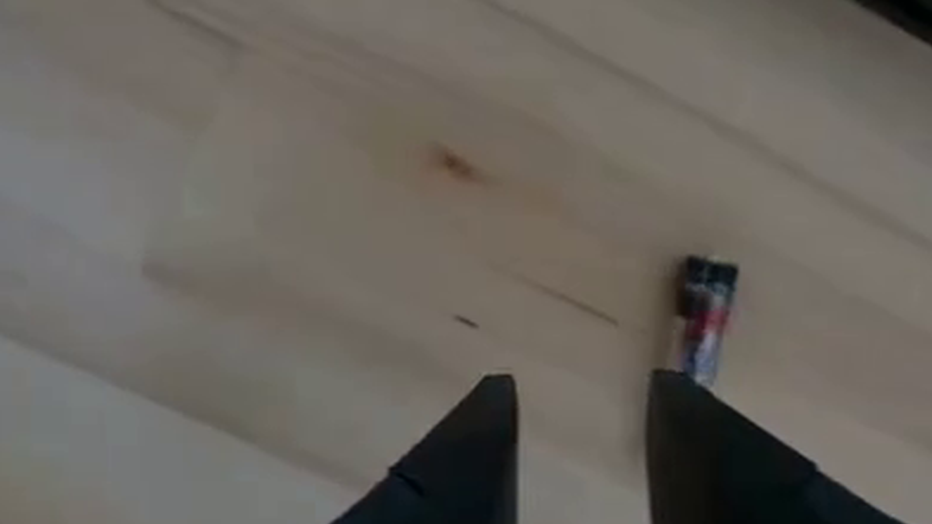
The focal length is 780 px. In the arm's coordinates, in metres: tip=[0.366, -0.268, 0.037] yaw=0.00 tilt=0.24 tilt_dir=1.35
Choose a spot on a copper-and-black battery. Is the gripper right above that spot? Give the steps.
Copper-and-black battery: at (710, 278)
Going straight down, the gripper lands at: (534, 336)
Offset right in the image ≈ 0.034 m
Offset up in the image ≈ 0.011 m
Image right, in the arm's axes = (cos(yaw), sin(yaw)) = (cos(0.00), sin(0.00)) = (1.000, 0.000)
Image up, in the arm's axes = (-sin(yaw), cos(yaw)) = (0.000, 1.000)
Move = offset right * image right + offset up * image up = 0.034 * (1.000, 0.000) + 0.011 * (0.000, 1.000) = (0.034, 0.011) m
New position = tip + move = (0.366, -0.268) + (0.034, 0.011) = (0.400, -0.257) m
Distance to move = sqrt(0.034^2 + 0.011^2) = 0.036 m
Lined up (within 0.02 m)? 0.036 >= 0.02, so no
